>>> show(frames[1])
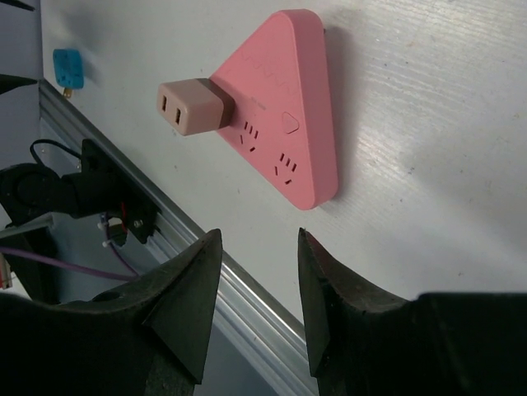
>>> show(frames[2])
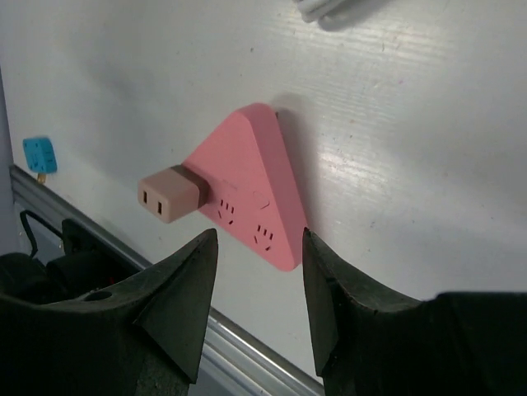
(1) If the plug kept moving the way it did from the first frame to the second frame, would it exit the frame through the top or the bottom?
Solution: the bottom
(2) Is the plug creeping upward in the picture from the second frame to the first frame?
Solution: yes
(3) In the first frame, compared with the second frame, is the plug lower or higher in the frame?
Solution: higher
